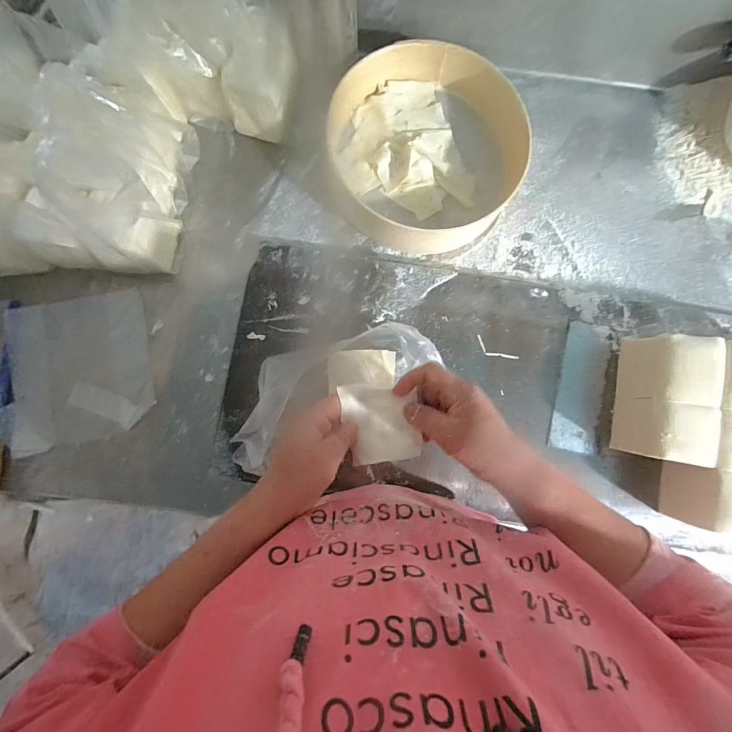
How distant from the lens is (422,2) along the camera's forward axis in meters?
0.53

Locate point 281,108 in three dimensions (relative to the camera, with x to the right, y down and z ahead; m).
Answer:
(-0.129, -0.395, 0.529)

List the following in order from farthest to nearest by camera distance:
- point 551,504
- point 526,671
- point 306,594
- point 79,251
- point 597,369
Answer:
point 597,369, point 79,251, point 551,504, point 306,594, point 526,671

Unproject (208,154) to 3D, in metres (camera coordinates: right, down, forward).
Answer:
(-0.263, -0.354, 0.576)

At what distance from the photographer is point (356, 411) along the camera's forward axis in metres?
0.34

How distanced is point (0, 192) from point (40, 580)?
4.659ft

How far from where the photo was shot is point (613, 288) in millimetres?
573

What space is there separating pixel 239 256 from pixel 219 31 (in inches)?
10.71

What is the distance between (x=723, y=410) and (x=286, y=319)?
60.9 centimetres

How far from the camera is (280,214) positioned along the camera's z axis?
1.845 feet

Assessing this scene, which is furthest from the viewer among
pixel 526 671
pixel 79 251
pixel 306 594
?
pixel 79 251

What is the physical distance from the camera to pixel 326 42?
1.646ft

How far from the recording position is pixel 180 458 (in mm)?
515

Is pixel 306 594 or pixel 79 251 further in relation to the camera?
pixel 79 251

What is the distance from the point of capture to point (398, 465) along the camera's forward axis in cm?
50.4

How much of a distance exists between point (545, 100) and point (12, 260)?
0.87 metres

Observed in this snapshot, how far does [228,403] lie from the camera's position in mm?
509

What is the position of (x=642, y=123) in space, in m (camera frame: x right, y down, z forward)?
(0.487, -0.428, 0.609)

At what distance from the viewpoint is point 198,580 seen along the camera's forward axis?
264 millimetres

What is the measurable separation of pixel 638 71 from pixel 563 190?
9.28 inches

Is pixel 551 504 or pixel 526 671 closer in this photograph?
pixel 526 671

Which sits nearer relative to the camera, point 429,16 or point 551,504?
point 551,504

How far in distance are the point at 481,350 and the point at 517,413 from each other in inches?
4.23
